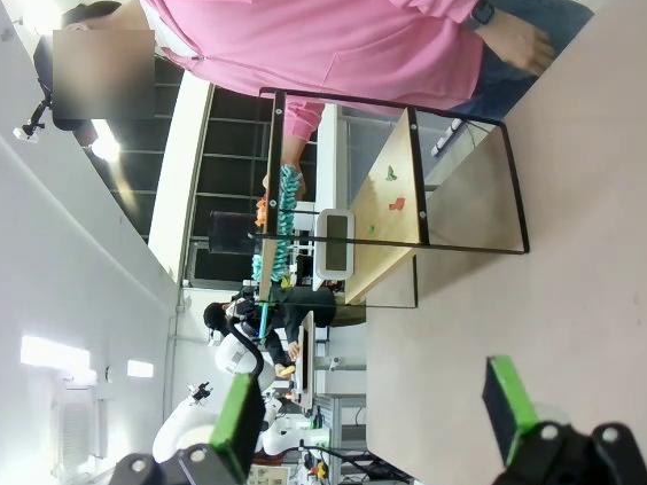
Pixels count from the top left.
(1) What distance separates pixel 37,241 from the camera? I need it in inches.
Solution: approximately 93.7 in
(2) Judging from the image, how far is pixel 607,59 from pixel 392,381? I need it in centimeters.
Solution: approximately 90.9 cm
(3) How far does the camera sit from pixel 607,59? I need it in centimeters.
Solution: approximately 36.4 cm
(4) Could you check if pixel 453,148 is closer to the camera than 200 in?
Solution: yes
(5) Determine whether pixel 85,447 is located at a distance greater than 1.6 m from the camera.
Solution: yes
